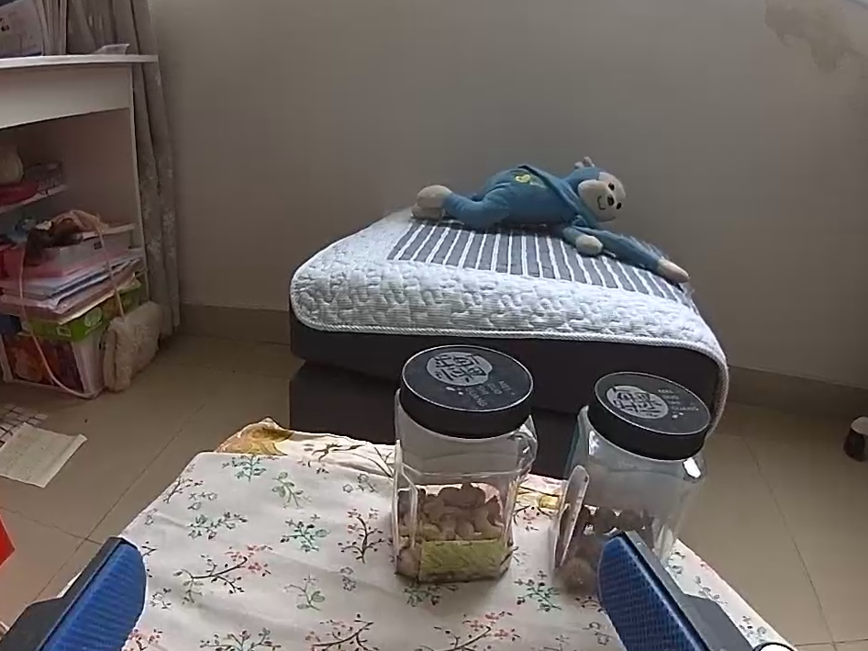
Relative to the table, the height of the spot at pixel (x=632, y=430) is 148 mm.
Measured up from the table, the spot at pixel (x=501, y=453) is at 125 mm.
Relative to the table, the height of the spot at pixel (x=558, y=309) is 106 mm.
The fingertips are 250 mm off the table.
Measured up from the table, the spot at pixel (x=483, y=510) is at 74 mm.
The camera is 346 mm above the table.
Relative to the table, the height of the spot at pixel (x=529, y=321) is 92 mm.
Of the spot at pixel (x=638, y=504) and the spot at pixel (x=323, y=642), the spot at pixel (x=638, y=504) is higher.
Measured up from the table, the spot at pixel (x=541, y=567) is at 0 mm.
